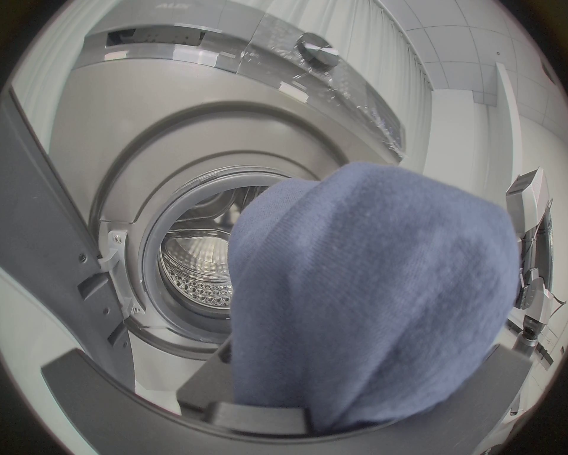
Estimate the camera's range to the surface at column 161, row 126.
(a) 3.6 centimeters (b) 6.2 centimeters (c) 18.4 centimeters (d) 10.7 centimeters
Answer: d
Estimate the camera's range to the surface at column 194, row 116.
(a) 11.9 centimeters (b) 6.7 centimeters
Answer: a
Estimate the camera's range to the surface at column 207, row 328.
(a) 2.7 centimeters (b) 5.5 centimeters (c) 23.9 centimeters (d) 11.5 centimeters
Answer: c
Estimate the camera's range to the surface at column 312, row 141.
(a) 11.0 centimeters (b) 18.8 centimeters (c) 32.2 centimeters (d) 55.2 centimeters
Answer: b
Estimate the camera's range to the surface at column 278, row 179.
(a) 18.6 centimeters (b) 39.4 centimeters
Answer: a
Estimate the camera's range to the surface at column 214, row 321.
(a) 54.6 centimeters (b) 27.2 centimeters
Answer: b
